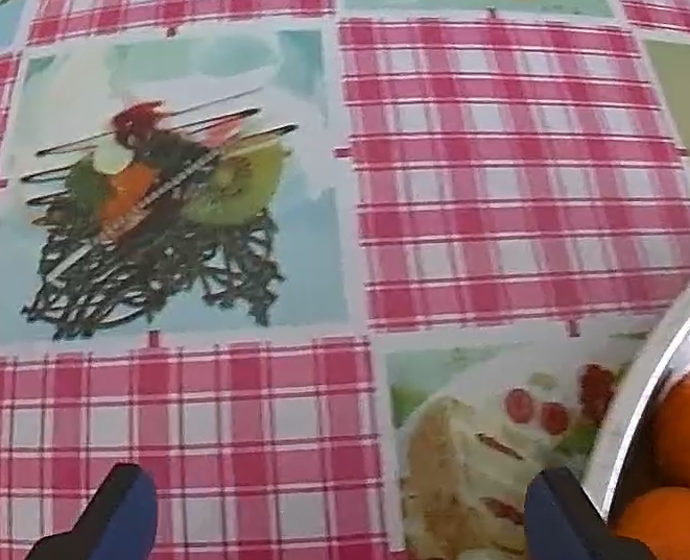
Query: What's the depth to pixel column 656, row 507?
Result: The camera is 0.141 m from pixel column 656, row 507.
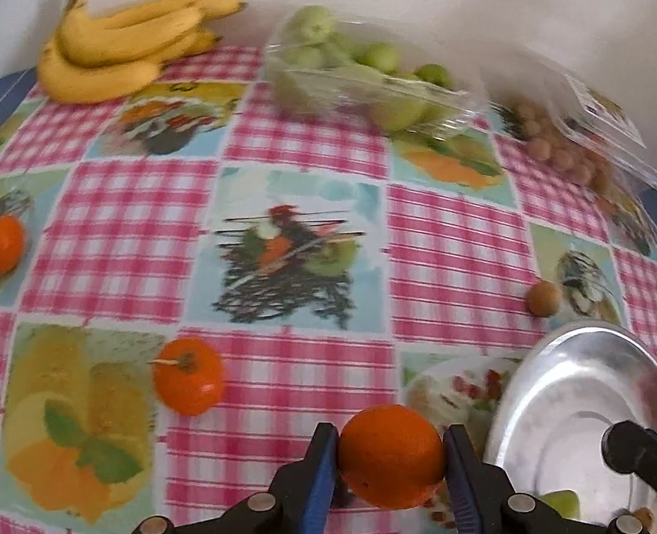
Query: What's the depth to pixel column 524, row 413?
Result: The camera is 0.194 m from pixel column 524, row 413.
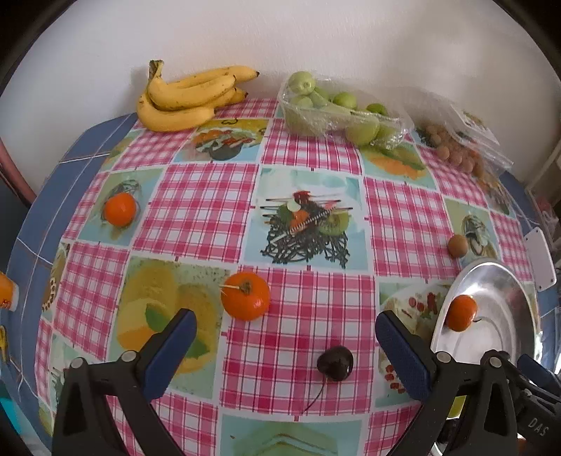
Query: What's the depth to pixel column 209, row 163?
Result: The camera is 0.244 m from pixel column 209, row 163.
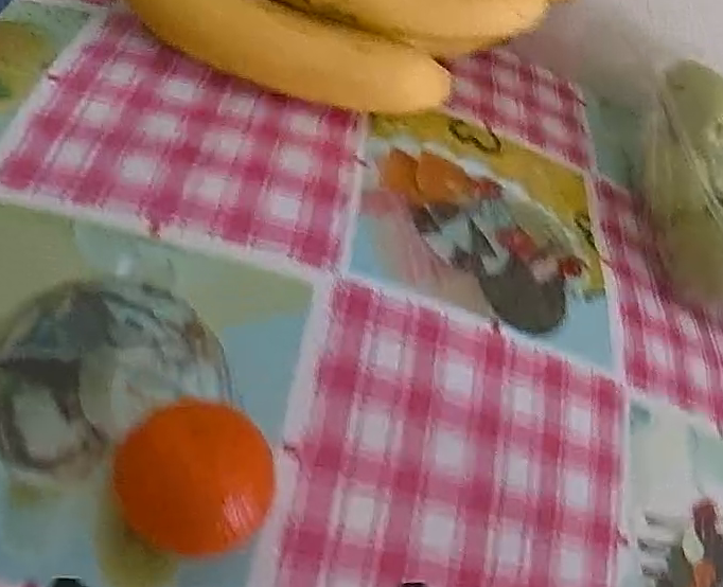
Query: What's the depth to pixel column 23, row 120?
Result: The camera is 0.218 m from pixel column 23, row 120.
